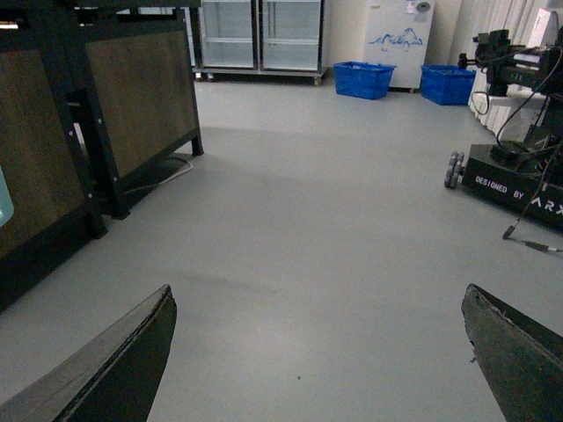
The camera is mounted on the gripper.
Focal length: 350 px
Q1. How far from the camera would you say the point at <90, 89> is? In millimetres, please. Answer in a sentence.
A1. The estimated depth of the point at <90, 89> from the camera is 1055 millimetres.

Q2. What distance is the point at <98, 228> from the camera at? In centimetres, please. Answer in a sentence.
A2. The point at <98, 228> appears at a camera distance of 112 centimetres.

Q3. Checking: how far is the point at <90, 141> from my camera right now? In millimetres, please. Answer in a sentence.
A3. The distance between the lens and the point at <90, 141> is 1108 millimetres.

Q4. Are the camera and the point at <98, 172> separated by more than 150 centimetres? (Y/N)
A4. N

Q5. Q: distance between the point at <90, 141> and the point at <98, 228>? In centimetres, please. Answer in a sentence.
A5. A straight line from the point at <90, 141> to the point at <98, 228> would be 28 centimetres long.

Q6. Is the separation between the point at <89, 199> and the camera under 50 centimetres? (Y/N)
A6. N

